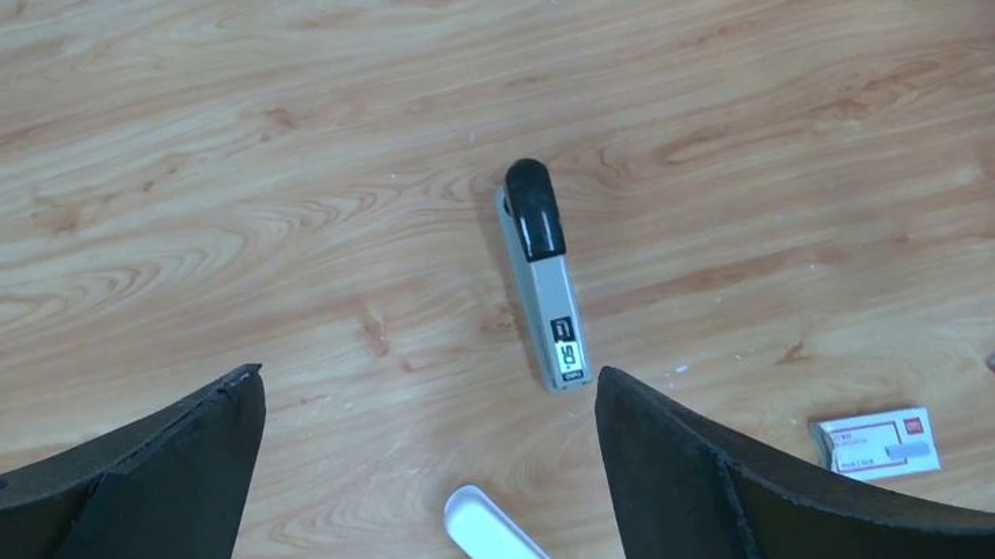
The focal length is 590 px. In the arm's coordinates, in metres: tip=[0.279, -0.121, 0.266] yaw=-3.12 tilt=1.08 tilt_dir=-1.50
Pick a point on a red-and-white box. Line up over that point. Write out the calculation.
Red-and-white box: pixel (877, 447)
Where the gripper would land: (463, 404)
Error right in the picture ≈ 0.263 m
Error up in the picture ≈ -0.026 m
Picture right, in the arm's axes = (cos(yaw), sin(yaw)) = (cos(-3.12), sin(-3.12)) = (-1.000, -0.022)
Picture up, in the arm's axes = (-sin(yaw), cos(yaw)) = (0.022, -1.000)
Move = error right · picture right + error up · picture up = 0.263 · (-1.000, -0.022) + (-0.026) · (0.022, -1.000) = (-0.264, 0.020) m
New position = tip + move = (0.279, -0.121) + (-0.264, 0.020) = (0.015, -0.101) m
Distance to move = √((-0.264)² + 0.020²) = 0.265 m
Lined up before the move (within 0.02 m)? 0.265 ≥ 0.02, so no
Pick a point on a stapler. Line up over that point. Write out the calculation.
Stapler: pixel (526, 206)
Where the gripper would land: (463, 404)
Error right in the picture ≈ 0.041 m
Error up in the picture ≈ 0.117 m
Picture right, in the arm's axes = (cos(yaw), sin(yaw)) = (cos(-3.12), sin(-3.12)) = (-1.000, -0.022)
Picture up, in the arm's axes = (-sin(yaw), cos(yaw)) = (0.022, -1.000)
Move = error right · picture right + error up · picture up = 0.041 · (-1.000, -0.022) + 0.117 · (0.022, -1.000) = (-0.038, -0.118) m
New position = tip + move = (0.279, -0.121) + (-0.038, -0.118) = (0.241, -0.239) m
Distance to move = √((-0.038)² + (-0.118)²) = 0.124 m
Lined up before the move (within 0.02 m)? 0.124 ≥ 0.02, so no
